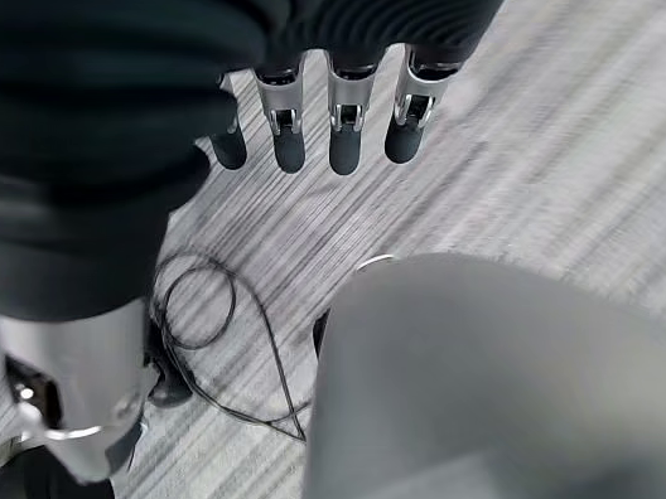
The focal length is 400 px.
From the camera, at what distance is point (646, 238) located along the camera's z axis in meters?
0.50

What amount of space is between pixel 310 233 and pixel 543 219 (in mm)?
288

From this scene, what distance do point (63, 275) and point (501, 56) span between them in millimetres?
572

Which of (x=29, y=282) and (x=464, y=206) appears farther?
(x=464, y=206)

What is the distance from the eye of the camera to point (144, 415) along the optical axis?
56.0cm

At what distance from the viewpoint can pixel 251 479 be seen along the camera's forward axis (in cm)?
54.5

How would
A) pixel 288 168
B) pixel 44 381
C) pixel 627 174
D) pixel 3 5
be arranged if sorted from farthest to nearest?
pixel 627 174 → pixel 288 168 → pixel 44 381 → pixel 3 5

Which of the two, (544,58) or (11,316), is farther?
(544,58)

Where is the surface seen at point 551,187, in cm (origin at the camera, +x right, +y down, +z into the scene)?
(26.6, -7.6, 51.1)

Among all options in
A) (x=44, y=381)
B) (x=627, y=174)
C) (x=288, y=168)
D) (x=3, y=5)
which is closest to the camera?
(x=3, y=5)

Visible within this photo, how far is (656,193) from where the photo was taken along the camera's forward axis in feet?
1.65

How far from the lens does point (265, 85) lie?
0.455 ft

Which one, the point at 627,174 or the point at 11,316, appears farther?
the point at 627,174

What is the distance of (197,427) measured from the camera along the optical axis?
0.55m

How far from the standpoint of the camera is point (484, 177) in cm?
51.7

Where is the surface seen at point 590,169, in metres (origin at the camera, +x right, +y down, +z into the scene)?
(0.309, -0.096, 0.507)

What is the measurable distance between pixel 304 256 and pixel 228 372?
0.643 feet

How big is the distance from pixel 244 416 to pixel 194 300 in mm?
177

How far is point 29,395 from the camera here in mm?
67

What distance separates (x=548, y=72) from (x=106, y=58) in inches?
22.73

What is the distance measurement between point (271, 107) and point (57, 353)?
118mm

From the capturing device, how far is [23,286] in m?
0.06

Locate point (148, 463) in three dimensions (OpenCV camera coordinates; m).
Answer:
(-0.271, 0.313, 0.559)
